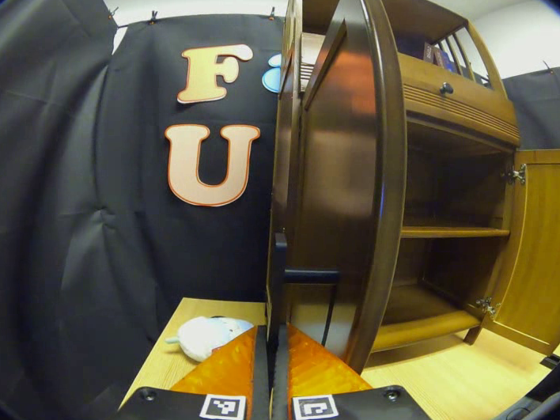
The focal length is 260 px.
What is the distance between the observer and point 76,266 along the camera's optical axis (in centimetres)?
59.9

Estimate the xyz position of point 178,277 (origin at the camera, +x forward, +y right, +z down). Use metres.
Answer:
(0.865, -0.385, 0.291)

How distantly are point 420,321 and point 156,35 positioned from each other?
5.239ft

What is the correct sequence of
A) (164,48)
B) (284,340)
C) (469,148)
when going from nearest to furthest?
(284,340)
(469,148)
(164,48)

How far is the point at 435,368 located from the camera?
42.2 centimetres

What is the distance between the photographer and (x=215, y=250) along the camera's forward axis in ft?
2.85

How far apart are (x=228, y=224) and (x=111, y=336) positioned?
683 millimetres

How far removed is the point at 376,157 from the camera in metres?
0.12

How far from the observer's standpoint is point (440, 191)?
2.576 ft

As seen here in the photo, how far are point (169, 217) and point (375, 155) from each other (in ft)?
2.79

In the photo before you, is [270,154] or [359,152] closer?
[359,152]

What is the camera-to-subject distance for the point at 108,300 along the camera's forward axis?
0.70 m

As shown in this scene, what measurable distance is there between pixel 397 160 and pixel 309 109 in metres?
0.26

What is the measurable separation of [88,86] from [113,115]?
0.591ft

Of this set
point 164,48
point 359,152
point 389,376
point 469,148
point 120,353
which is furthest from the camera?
point 164,48

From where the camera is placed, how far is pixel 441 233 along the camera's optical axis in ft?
1.42

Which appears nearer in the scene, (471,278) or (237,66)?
(471,278)

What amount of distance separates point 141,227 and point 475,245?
114.3 cm

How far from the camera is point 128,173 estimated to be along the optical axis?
79.9cm

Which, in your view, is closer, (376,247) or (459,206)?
(376,247)

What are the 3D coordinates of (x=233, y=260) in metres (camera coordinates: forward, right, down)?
(0.881, -0.168, 0.209)

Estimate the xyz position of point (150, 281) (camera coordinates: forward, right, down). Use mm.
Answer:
(848, -503, 321)

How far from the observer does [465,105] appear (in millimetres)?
402
